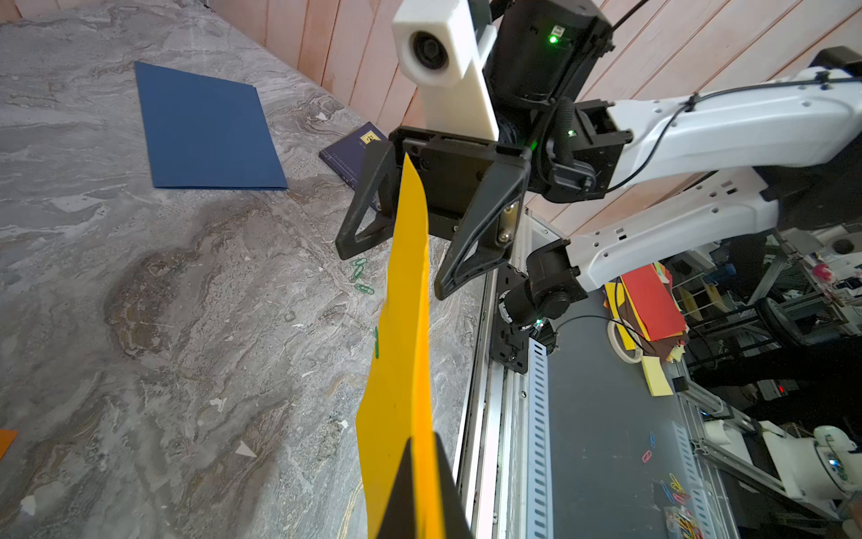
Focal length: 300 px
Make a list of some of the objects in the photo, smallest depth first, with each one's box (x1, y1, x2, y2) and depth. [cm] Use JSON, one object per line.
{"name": "dark blue notebook", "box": [135, 62, 287, 190], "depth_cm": 41.1}
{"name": "dark blue notebook", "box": [319, 122, 387, 211], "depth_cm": 50.6}
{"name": "yellow sticky note", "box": [641, 356, 673, 396], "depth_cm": 62.3}
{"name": "red folder", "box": [622, 264, 686, 341], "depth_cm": 73.5}

